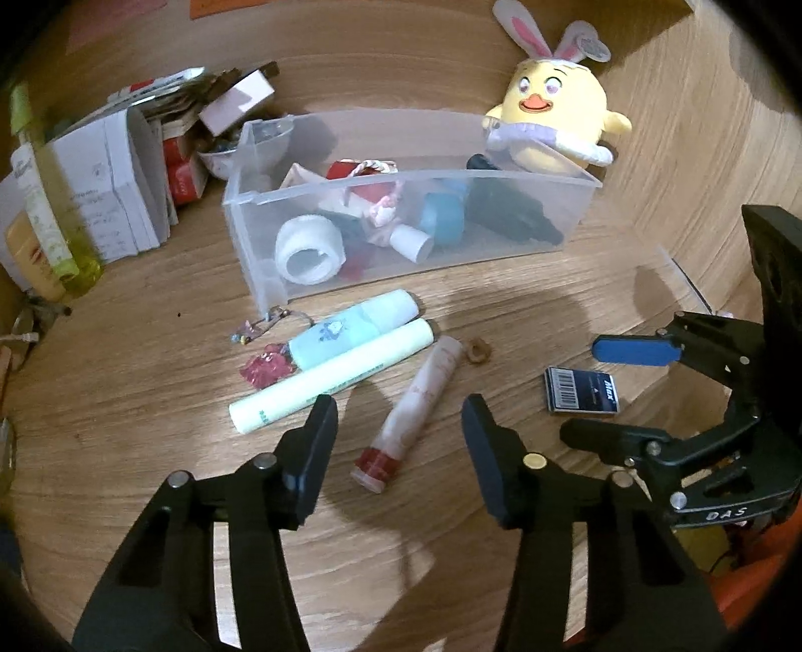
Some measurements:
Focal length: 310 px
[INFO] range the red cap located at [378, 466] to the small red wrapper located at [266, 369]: 3 inches
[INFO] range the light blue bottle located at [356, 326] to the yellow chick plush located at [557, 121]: 13 inches
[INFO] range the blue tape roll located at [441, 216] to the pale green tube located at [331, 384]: 4 inches
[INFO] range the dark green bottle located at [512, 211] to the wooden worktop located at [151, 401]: 10 inches
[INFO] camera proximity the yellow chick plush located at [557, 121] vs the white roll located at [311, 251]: the white roll
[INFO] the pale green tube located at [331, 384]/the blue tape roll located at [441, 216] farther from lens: the blue tape roll
